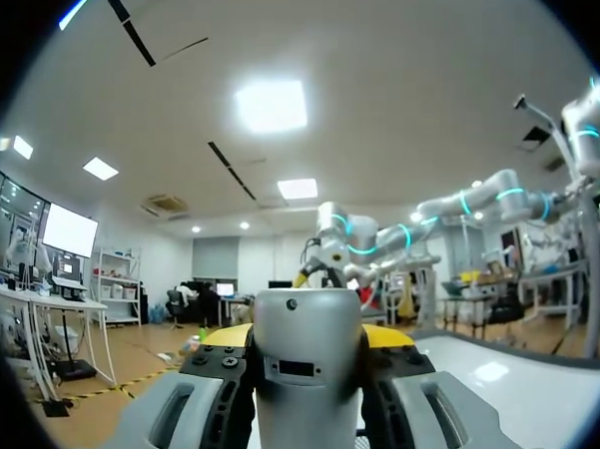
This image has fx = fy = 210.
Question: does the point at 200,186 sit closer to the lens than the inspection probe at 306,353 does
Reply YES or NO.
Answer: NO.

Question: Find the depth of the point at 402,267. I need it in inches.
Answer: Maybe 73.9 in.

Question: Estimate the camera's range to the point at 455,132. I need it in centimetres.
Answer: That's 194.8 cm.

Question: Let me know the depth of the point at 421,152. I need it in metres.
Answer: Somewhere near 2.458 m.

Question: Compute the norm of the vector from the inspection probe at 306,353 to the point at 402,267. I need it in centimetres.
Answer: They're about 210.2 cm apart.

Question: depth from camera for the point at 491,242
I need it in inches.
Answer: 137.6 in or so.

